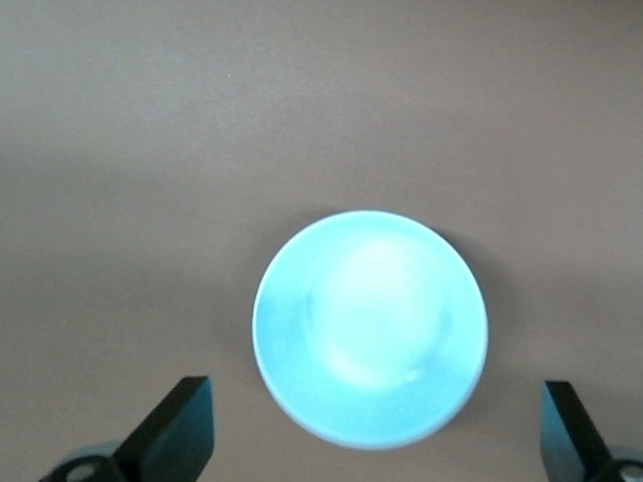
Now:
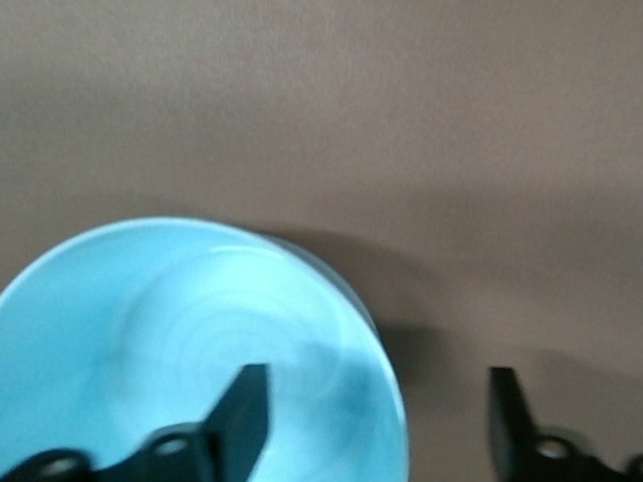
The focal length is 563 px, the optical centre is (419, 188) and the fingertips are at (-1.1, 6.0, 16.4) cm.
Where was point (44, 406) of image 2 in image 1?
[274, 325]
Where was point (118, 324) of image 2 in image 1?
[309, 281]
